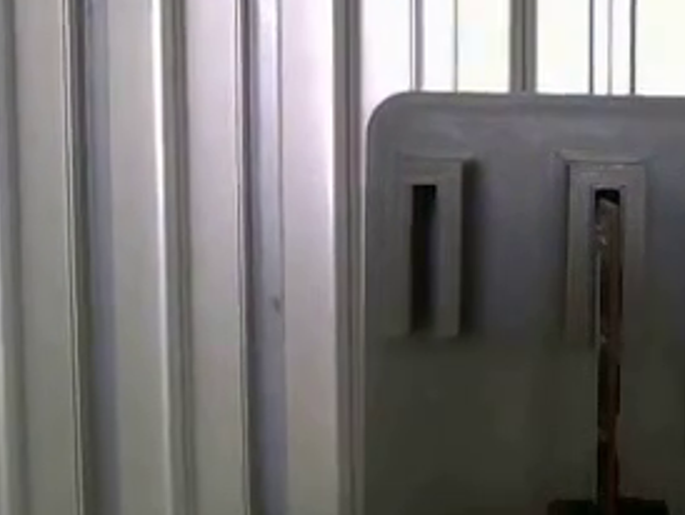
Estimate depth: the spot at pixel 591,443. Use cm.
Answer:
21.2
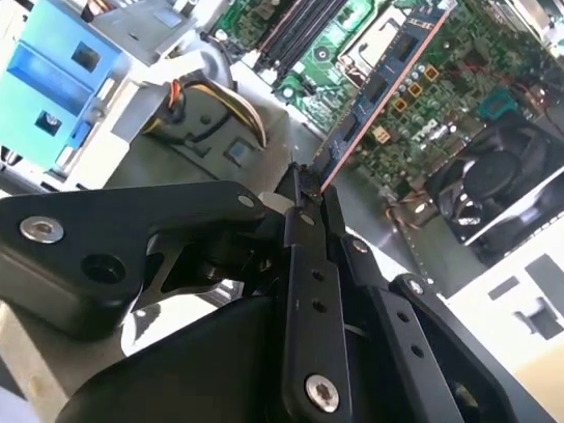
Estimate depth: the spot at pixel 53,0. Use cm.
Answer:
18.9
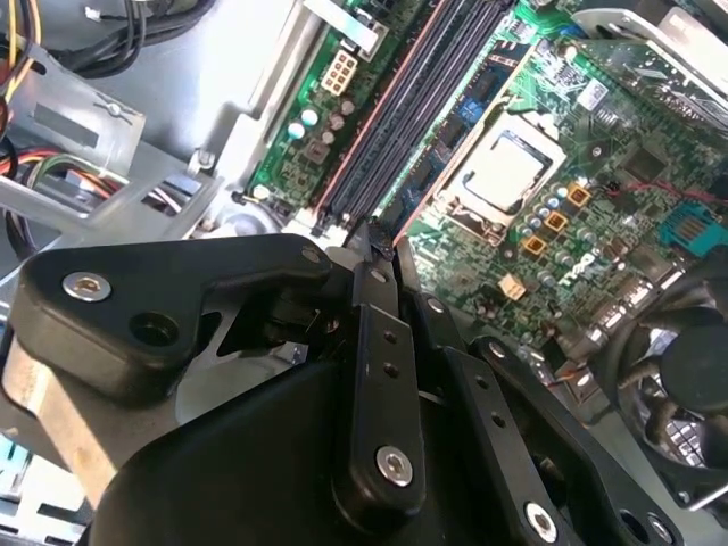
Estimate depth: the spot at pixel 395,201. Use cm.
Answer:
16.1
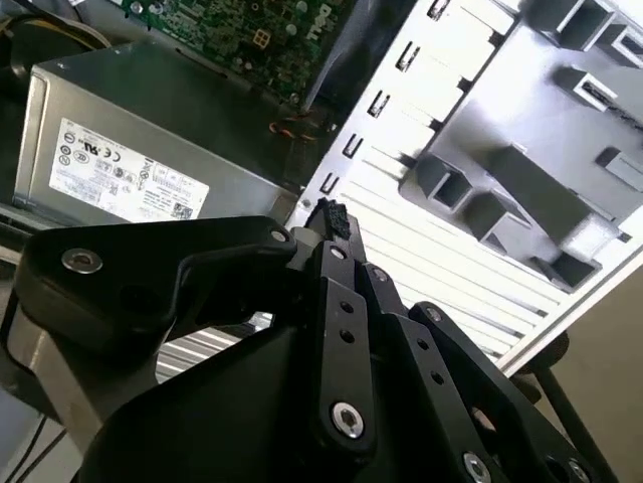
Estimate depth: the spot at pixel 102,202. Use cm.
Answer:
22.0
